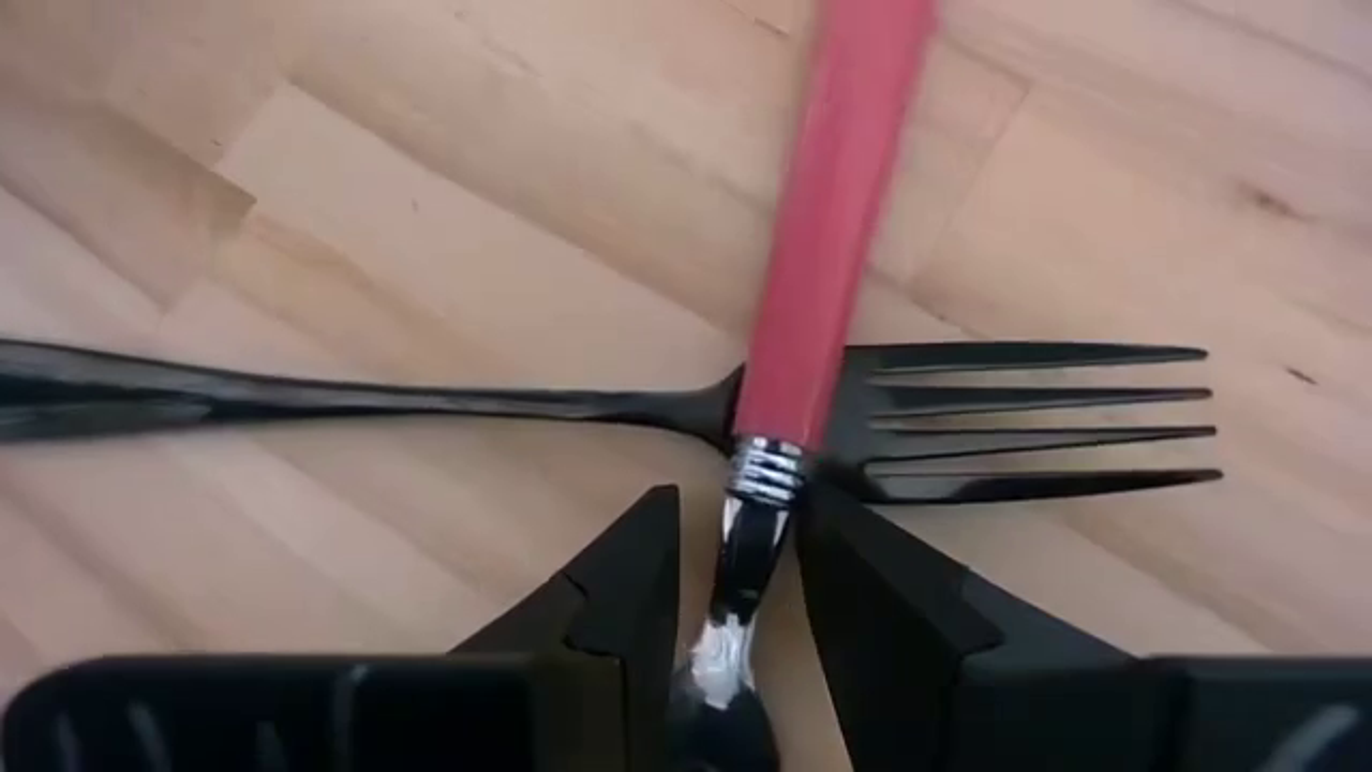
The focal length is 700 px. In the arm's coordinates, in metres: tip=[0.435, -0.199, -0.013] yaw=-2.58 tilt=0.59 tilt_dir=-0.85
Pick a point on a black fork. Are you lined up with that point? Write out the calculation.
Black fork: at (854, 421)
Spot straight below the gripper: (748, 508)
Offset right in the image ≈ 0.015 m
Offset up in the image ≈ 0.011 m
Image right, in the arm's axes = (cos(yaw), sin(yaw)) = (cos(-2.58), sin(-2.58)) = (-0.846, -0.533)
Image up, in the arm's axes = (-sin(yaw), cos(yaw)) = (0.533, -0.846)
Move = offset right * image right + offset up * image up = 0.015 * (-0.846, -0.533) + 0.011 * (0.533, -0.846) = (-0.007, -0.017) m
New position = tip + move = (0.435, -0.199) + (-0.007, -0.017) = (0.428, -0.216) m
Distance to move = sqrt((-0.007)^2 + (-0.017)^2) = 0.018 m
Lined up (within 0.02 m)? 0.018 < 0.02, so yes
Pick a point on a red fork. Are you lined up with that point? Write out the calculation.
Red fork: at (826, 236)
Spot straight below the gripper: (748, 508)
Offset right in the image ≈ 0.012 m
Offset up in the image ≈ 0.036 m
Image right, in the arm's axes = (cos(yaw), sin(yaw)) = (cos(-2.58), sin(-2.58)) = (-0.846, -0.533)
Image up, in the arm's axes = (-sin(yaw), cos(yaw)) = (0.533, -0.846)
Move = offset right * image right + offset up * image up = 0.012 * (-0.846, -0.533) + 0.036 * (0.533, -0.846) = (0.009, -0.037) m
New position = tip + move = (0.435, -0.199) + (0.009, -0.037) = (0.444, -0.236) m
Distance to move = sqrt(0.009^2 + (-0.037)^2) = 0.038 m
Lined up (within 0.02 m)? 0.038 >= 0.02, so no
